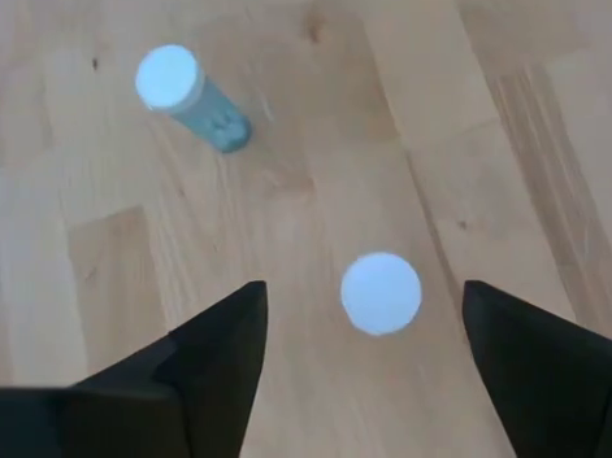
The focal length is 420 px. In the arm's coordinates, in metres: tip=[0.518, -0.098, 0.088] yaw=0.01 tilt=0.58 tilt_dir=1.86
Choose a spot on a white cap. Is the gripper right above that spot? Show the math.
White cap: at (381, 292)
Where the gripper would land: (376, 305)
Offset right in the image ≈ 0.001 m
Offset up in the image ≈ 0.004 m
Image right, in the arm's axes = (cos(yaw), sin(yaw)) = (cos(0.01), sin(0.01)) = (1.000, 0.010)
Image up, in the arm's axes = (-sin(yaw), cos(yaw)) = (-0.010, 1.000)
Move = offset right * image right + offset up * image up = 0.001 * (1.000, 0.010) + 0.004 * (-0.010, 1.000) = (0.001, 0.004) m
New position = tip + move = (0.518, -0.098) + (0.001, 0.004) = (0.519, -0.094) m
Distance to move = sqrt(0.001^2 + 0.004^2) = 0.004 m
Lined up (within 0.02 m)? 0.004 < 0.02, so yes
